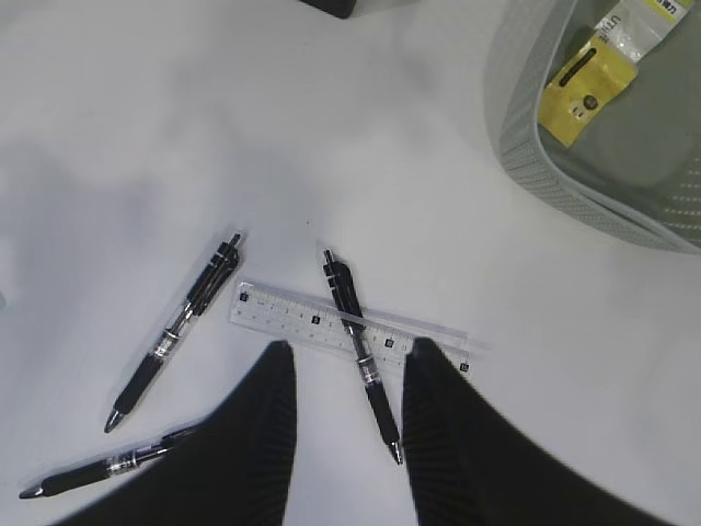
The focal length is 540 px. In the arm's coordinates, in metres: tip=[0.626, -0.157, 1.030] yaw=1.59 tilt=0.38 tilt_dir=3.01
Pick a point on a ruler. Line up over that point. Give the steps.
Ruler: at (351, 332)
Going straight down, the gripper lands at: (320, 261)
Offset right in the image ~ 0.020 m
Offset up in the image ~ -0.045 m
Image right, in the arm's axes = (cos(yaw), sin(yaw)) = (cos(1.59), sin(1.59)) = (-0.019, 1.000)
Image up, in the arm's axes = (-sin(yaw), cos(yaw)) = (-1.000, -0.019)
Move = offset right * image right + offset up * image up = 0.020 * (-0.019, 1.000) + (-0.045) * (-1.000, -0.019) = (0.045, 0.021) m
Target = tip + move = (0.626, -0.157) + (0.045, 0.021) = (0.671, -0.136) m
Length of the move = sqrt(0.045**2 + 0.021**2) = 0.050 m
Already lined up (within 0.02 m)? 0.050 >= 0.02, so no
